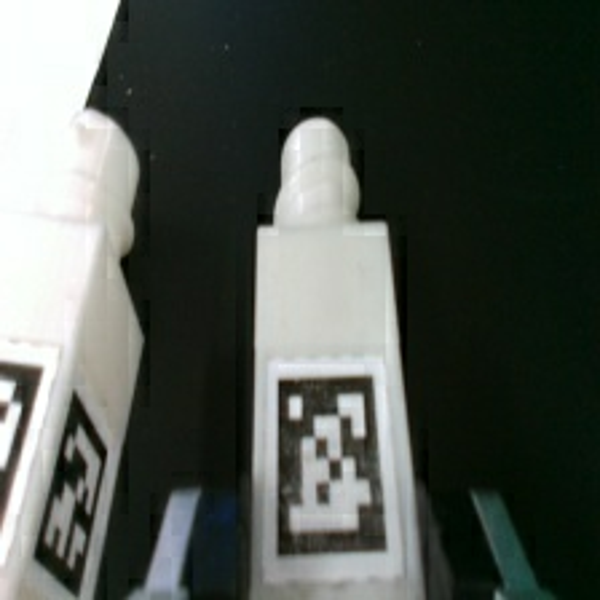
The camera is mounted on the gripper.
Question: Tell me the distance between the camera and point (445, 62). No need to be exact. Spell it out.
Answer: One hundred sixty-three millimetres.

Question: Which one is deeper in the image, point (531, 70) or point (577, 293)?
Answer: Point (531, 70).

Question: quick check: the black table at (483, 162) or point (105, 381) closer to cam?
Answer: Point (105, 381).

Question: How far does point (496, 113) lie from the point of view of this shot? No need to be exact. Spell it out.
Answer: One hundred fifty-four millimetres.

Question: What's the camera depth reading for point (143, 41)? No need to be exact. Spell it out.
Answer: One hundred sixty-three millimetres.

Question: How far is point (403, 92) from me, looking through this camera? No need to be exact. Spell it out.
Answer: One hundred fifty-seven millimetres.

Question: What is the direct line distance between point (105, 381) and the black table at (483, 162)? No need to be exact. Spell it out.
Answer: One hundred twenty-four millimetres.

